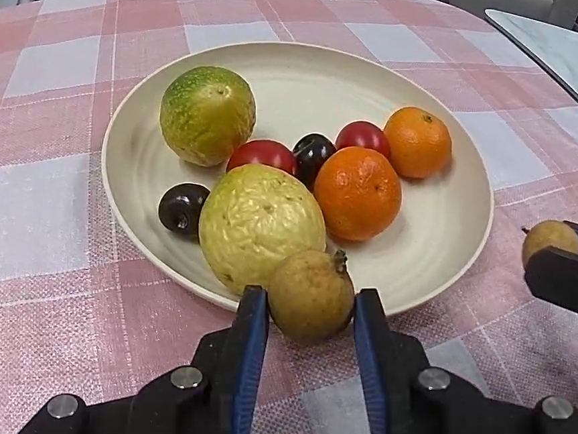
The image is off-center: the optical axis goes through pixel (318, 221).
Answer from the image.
so where's the small brown longan relative to the camera? x, y, z please, in millimeters, axes x right, y down, z forward.

(0, 29, 111)

